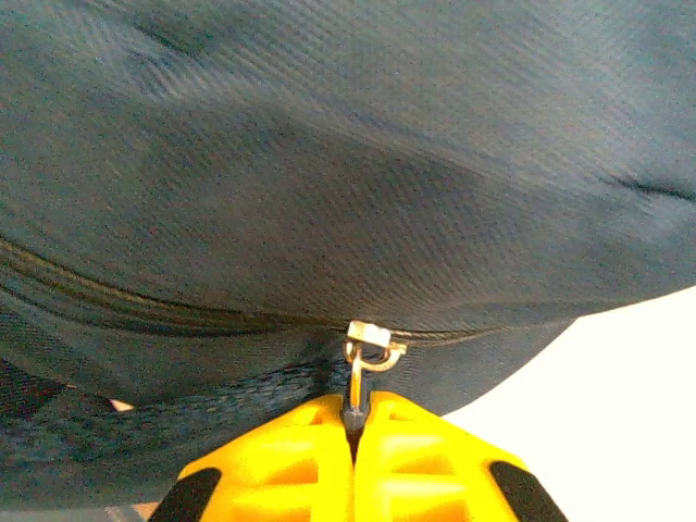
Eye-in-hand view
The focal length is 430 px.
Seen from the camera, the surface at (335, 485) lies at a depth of 2 inches.
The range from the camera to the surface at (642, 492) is 6 inches.
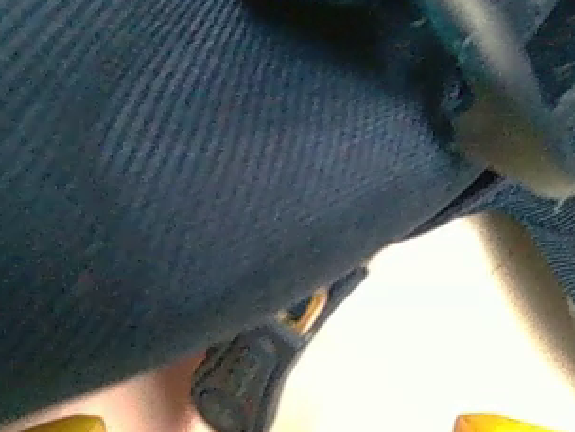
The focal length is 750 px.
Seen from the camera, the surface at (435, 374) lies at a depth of 7 inches.
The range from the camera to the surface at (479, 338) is 7 inches.
